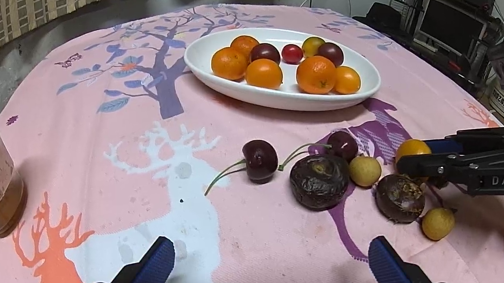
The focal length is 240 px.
Measure the width of the biggest dark fruit at pixel column 318, row 179 from the image. (in cm) Number only.
=> 4.2
Give the depth of the white plate relative to the camera. (in cm) Number only.
=> 20.1
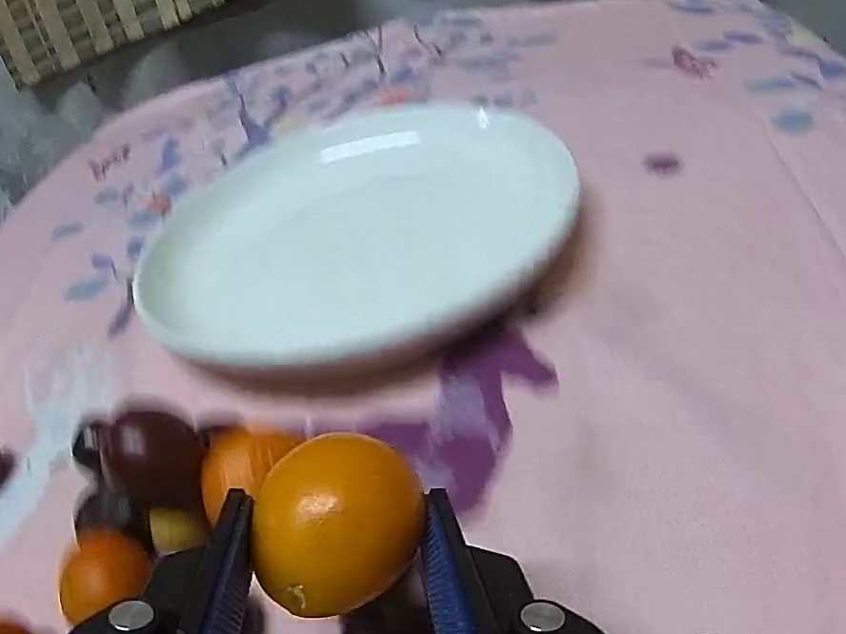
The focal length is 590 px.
Measure the width of the large orange at pixel column 337, row 515 from the image. (in cm) Number only.
=> 3.3
Give the depth of the large orange at pixel column 337, row 515 relative to the camera. (in cm) Number only.
=> 10.3
